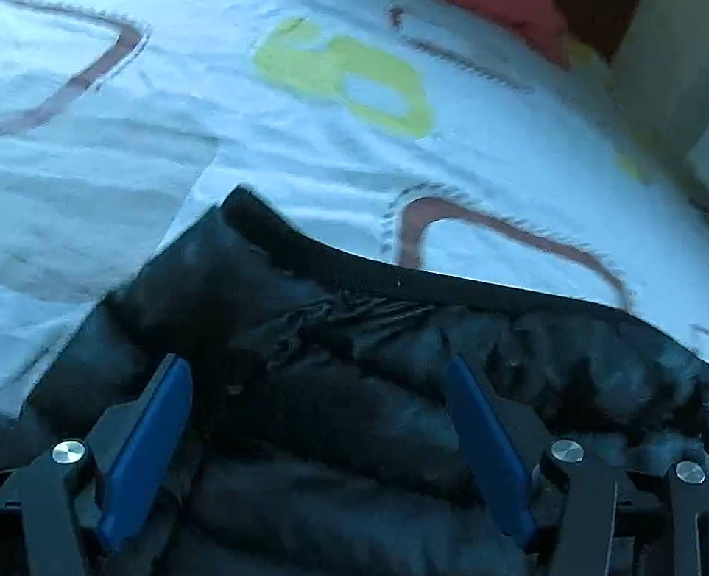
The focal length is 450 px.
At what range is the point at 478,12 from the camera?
829 millimetres

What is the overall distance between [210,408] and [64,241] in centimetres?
10.4

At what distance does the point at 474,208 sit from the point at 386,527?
0.246 metres

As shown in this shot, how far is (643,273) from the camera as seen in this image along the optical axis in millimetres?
407

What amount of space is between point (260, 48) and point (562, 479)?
0.409 meters

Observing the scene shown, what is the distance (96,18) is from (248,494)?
0.392 m

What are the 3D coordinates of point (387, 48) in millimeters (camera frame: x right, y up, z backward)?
(44, 286, -489)

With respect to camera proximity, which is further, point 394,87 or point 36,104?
point 394,87

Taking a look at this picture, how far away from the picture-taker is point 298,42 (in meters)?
0.404

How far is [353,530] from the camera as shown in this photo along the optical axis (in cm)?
15.7

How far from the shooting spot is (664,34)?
1.068 metres

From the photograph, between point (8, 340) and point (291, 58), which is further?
point (291, 58)

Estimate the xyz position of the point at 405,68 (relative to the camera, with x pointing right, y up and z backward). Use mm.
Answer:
(60, 243, -462)

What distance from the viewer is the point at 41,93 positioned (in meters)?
0.223

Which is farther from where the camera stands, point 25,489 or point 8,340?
point 8,340

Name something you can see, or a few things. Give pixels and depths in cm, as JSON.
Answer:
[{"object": "bed sheet", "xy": [42, 214], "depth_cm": 18.0}]

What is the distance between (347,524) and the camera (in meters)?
0.158

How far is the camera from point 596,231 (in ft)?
1.352
